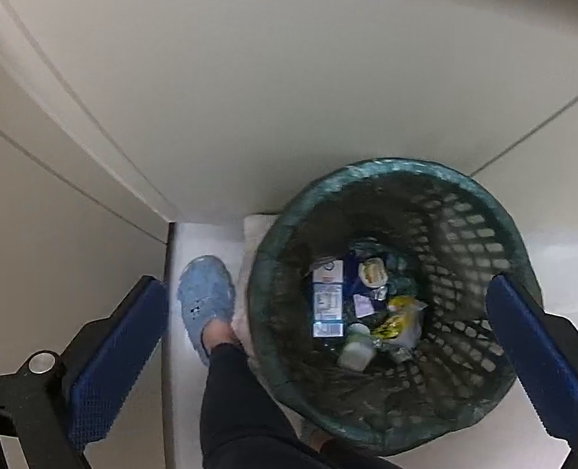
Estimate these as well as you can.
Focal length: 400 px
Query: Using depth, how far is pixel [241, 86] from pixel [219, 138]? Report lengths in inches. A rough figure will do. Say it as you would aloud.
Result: four inches
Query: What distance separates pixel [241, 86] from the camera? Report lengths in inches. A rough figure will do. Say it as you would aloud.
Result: ten inches
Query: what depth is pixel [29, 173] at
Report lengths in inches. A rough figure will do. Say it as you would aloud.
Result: eleven inches
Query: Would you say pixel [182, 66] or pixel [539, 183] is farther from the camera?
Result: pixel [539, 183]
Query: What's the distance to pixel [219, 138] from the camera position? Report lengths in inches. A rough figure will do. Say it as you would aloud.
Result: fourteen inches
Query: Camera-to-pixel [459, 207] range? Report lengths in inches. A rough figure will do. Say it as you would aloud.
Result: fifteen inches
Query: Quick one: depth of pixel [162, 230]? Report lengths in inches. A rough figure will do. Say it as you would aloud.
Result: twenty-eight inches
